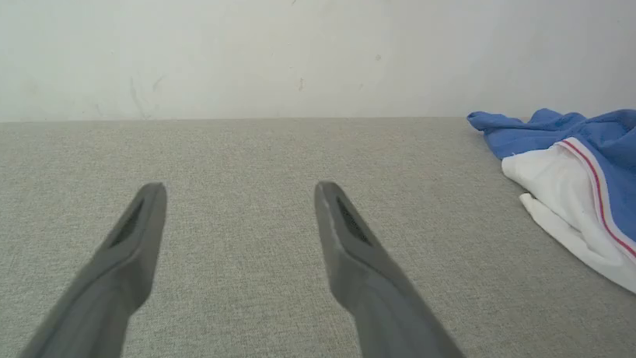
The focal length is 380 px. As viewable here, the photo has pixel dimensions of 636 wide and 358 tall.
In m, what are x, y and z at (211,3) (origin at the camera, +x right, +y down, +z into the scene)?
(-0.148, -0.247, 0.509)

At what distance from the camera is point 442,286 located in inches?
10.77

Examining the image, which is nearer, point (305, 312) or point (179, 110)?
point (305, 312)

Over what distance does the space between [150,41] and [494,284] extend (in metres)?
0.499

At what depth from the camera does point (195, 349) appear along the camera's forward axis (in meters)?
0.206

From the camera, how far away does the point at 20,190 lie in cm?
28.1

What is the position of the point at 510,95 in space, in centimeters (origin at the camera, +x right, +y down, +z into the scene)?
(36.2, -16.1, 78.7)

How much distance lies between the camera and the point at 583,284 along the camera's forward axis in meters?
0.302

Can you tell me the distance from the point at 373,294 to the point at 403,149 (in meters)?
0.370

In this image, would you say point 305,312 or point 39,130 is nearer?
point 305,312

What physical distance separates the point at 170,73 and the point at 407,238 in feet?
1.405

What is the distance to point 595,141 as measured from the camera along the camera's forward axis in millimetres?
376

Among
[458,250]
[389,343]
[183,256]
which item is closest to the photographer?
[389,343]

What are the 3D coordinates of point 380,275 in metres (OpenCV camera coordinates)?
(0.011, 0.018, 0.079)

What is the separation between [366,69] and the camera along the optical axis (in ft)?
2.149

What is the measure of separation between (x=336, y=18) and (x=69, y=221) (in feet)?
1.553

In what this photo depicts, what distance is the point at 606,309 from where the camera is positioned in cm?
28.9

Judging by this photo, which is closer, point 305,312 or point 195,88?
point 305,312

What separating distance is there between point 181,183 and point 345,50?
15.87 inches

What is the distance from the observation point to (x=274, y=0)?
0.535m

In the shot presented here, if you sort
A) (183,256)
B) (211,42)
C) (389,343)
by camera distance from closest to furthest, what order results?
1. (389,343)
2. (183,256)
3. (211,42)

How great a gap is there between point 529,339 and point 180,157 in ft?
0.963

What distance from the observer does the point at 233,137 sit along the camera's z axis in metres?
0.407
